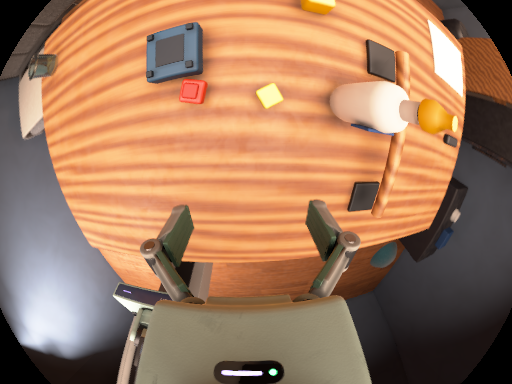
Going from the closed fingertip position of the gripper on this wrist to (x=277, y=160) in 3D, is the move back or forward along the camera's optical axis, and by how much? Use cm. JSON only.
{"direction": "forward", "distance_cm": 20.0}

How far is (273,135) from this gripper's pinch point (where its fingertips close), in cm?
21.9

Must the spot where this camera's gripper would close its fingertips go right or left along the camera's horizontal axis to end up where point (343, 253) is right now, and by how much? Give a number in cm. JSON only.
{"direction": "right", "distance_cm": 5.4}

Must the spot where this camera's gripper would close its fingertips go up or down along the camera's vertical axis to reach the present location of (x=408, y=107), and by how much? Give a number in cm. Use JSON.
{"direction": "up", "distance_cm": 11.3}

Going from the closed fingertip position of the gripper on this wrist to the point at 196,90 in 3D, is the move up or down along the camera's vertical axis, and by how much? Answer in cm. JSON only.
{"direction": "up", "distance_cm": 18.5}

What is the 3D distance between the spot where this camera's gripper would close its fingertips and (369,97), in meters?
0.207

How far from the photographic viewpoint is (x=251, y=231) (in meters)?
0.422

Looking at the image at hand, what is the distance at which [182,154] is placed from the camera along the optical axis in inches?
12.51

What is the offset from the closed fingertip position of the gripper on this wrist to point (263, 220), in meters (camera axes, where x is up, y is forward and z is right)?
(-0.051, 0.272, 0.024)

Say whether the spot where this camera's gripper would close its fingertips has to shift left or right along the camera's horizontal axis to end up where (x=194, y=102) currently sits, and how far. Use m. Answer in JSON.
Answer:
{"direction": "left", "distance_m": 0.100}

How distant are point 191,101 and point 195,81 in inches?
1.43

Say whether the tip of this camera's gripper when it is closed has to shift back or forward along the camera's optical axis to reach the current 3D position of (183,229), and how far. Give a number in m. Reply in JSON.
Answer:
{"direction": "back", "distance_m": 0.021}

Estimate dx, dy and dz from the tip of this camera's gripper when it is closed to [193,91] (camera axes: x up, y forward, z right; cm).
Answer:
(18.4, 9.6, -9.7)

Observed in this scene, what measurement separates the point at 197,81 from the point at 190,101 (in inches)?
1.47

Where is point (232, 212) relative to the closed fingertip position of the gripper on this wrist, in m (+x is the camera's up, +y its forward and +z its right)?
(-0.029, 0.256, -0.049)

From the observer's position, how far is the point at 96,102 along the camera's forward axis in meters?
0.232

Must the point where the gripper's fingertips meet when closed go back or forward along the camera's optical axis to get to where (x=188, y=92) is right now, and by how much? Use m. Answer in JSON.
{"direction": "forward", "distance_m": 0.096}

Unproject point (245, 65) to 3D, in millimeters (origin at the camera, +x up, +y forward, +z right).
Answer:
(225, 242, -19)

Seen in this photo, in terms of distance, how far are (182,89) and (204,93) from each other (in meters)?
0.040

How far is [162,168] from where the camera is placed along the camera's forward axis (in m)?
0.329
